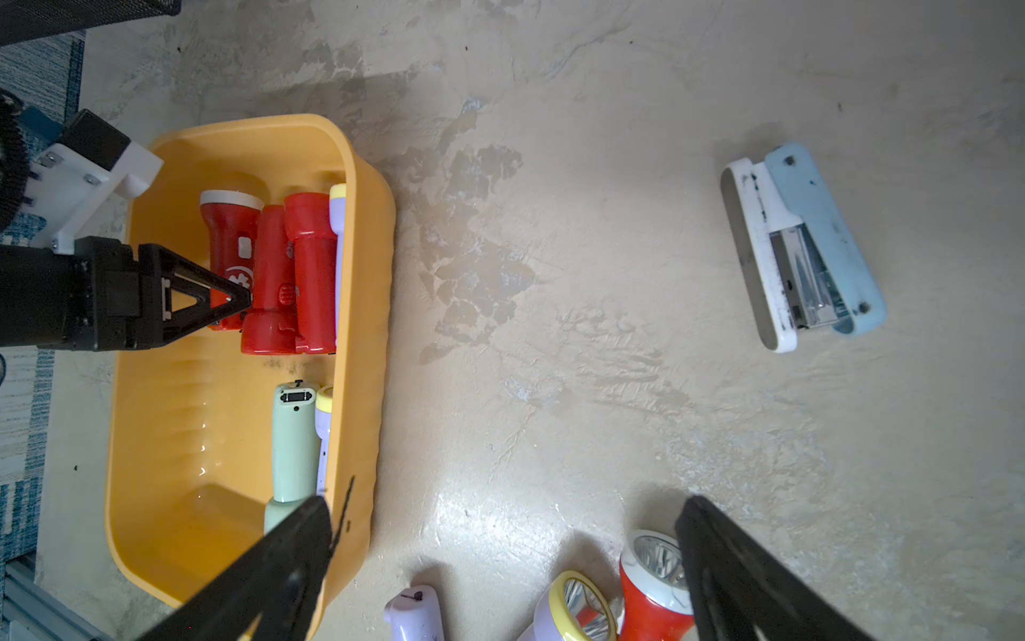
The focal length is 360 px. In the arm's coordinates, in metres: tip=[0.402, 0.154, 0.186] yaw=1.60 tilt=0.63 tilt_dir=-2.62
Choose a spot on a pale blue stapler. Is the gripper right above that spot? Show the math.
Pale blue stapler: at (802, 245)
Spot straight below the gripper: (587, 415)
Gap right in the image ≈ 0.119 m
Gap up in the image ≈ 0.097 m
Image right, in the arm's axes = (cos(yaw), sin(yaw)) = (cos(1.60), sin(1.60)) = (-0.029, 1.000)
Image up, in the arm's axes = (-sin(yaw), cos(yaw)) = (-1.000, -0.029)
Move = gap right × image right + gap up × image up = 0.119 × (-0.029, 1.000) + 0.097 × (-1.000, -0.029) = (-0.100, 0.116) m
Target = tip + move = (0.402, 0.154) + (-0.100, 0.116) = (0.302, 0.270) m
Distance to move = √((-0.100)² + 0.116²) = 0.153 m
Lined up (within 0.02 m)? 0.153 ≥ 0.02, so no
